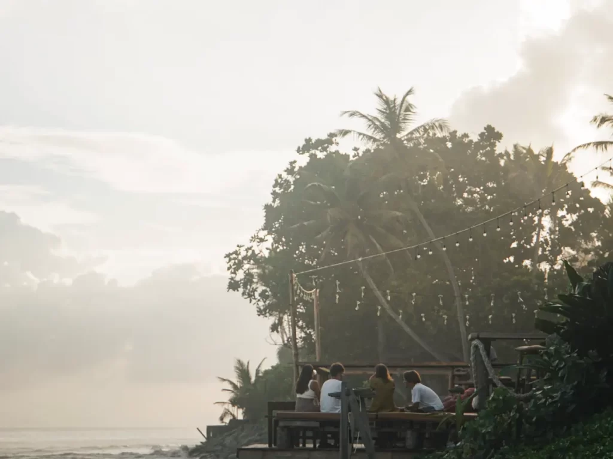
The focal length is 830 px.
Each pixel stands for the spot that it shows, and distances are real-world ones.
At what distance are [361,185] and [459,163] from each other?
7.09 meters

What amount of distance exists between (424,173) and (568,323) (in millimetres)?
33671

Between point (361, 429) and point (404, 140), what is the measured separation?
31.2 meters

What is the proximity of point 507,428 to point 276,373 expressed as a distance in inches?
1504

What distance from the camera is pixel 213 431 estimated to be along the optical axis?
4850 centimetres

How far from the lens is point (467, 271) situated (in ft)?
136

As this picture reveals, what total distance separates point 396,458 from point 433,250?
30264mm

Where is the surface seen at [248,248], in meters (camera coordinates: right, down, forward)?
(-3.14, 1.01, 45.09)

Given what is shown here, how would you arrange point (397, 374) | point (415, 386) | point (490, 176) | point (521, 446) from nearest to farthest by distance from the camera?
1. point (521, 446)
2. point (415, 386)
3. point (397, 374)
4. point (490, 176)

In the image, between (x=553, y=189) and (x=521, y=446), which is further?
(x=553, y=189)

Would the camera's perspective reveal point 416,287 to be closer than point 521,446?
No

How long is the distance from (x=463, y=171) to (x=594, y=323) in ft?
115

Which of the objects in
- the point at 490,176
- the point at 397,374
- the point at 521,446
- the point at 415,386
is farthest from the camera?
the point at 490,176

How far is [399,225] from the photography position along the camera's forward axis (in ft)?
132

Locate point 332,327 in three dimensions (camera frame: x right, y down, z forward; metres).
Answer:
(1.30, 4.88, 41.56)

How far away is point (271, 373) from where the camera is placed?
157ft

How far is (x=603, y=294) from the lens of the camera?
9961 mm

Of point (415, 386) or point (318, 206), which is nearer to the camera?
point (415, 386)

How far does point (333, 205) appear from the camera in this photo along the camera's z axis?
132 ft

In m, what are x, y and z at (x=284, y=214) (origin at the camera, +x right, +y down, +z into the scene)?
(-1.20, -0.80, 44.47)

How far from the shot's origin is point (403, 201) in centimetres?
4197

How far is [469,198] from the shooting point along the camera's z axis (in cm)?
4409

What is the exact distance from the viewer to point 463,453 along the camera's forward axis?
1029 cm
